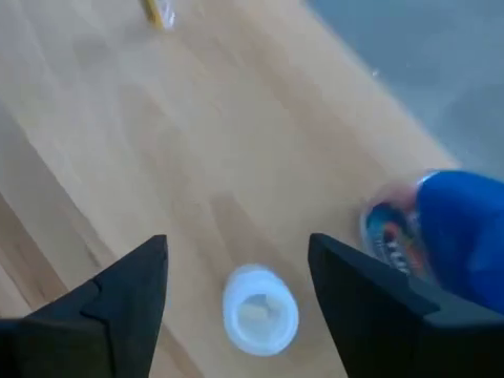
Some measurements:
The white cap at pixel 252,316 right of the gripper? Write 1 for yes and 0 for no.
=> 1
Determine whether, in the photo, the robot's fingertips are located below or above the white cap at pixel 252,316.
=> above
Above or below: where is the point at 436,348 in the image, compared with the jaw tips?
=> below
